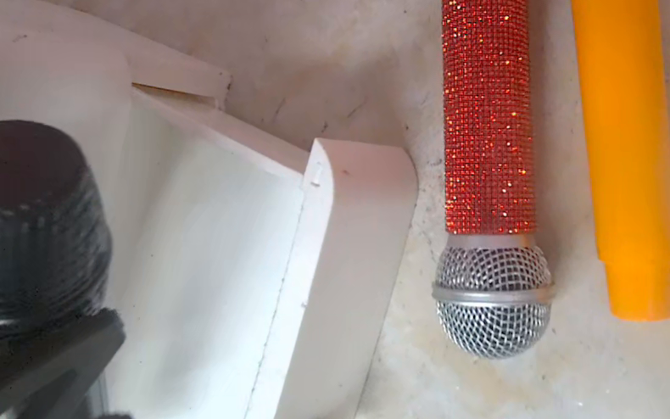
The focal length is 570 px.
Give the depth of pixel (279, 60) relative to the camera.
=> 0.339 meters
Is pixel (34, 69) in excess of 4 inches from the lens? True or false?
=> true
